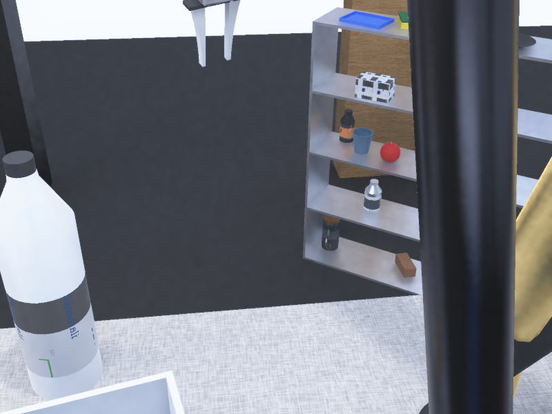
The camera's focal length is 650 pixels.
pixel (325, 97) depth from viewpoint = 2.36 m
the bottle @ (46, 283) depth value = 0.69 m
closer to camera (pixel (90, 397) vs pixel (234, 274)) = pixel (90, 397)
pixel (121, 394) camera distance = 0.71 m
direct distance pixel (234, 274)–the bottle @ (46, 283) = 1.84 m
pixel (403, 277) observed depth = 2.51 m
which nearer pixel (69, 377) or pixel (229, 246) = pixel (69, 377)
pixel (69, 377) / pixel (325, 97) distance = 1.75 m
